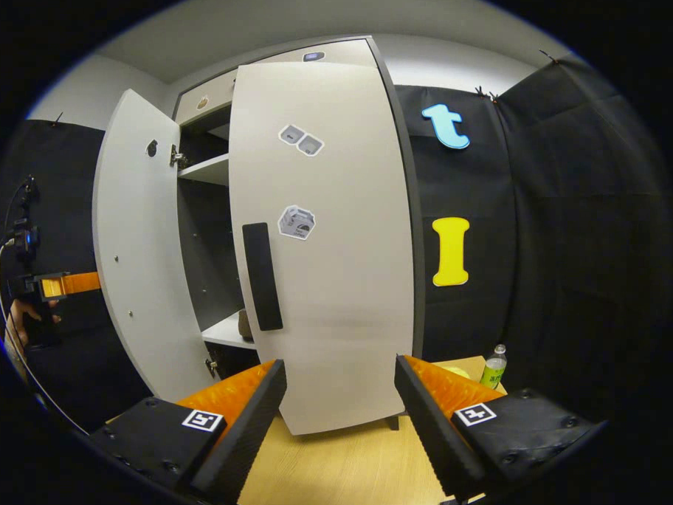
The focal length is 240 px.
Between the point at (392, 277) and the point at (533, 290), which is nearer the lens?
The point at (392, 277).
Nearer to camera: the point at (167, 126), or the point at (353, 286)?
The point at (353, 286).
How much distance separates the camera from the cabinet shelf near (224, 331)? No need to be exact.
20 inches.
